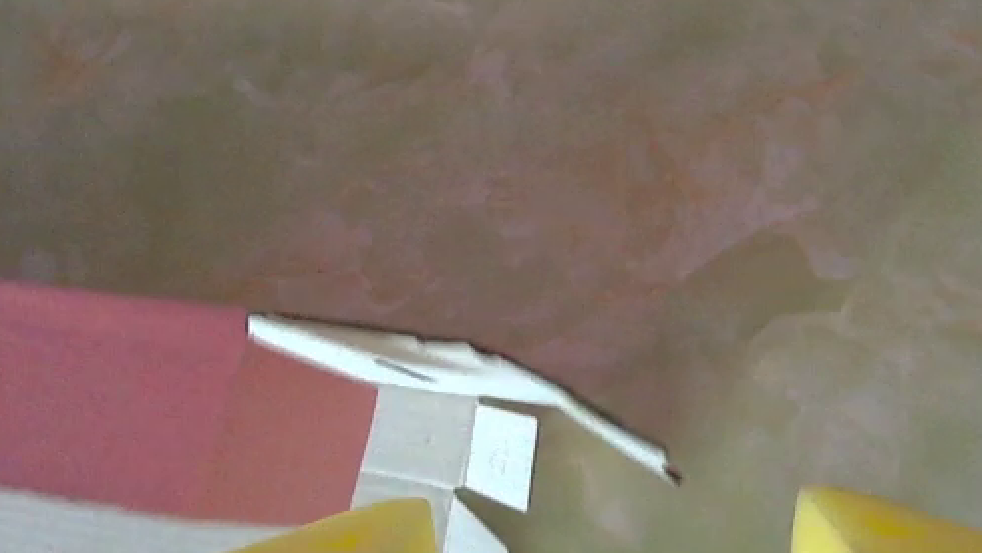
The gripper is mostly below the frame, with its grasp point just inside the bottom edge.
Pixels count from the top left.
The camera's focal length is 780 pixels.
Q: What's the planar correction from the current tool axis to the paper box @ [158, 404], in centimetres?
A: left: 6.0 centimetres and up: 0.8 centimetres
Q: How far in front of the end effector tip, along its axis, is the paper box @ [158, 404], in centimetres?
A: 1.3 centimetres
